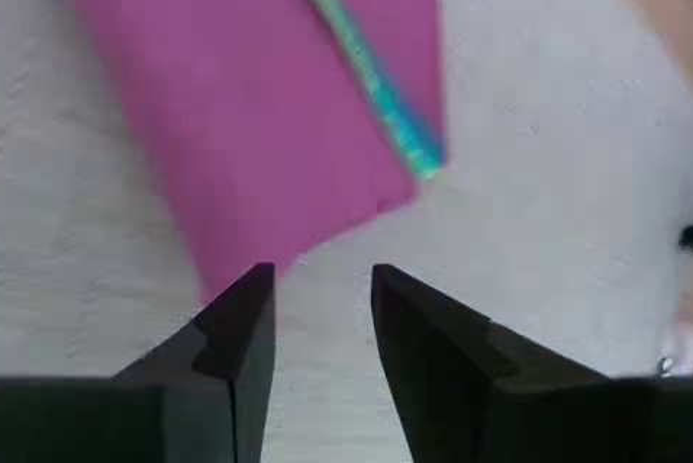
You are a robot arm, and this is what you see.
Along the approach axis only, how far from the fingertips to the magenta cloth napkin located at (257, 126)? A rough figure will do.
approx. 52 mm

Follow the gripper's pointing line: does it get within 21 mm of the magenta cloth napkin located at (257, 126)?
nope

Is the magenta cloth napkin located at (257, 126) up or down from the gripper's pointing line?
up

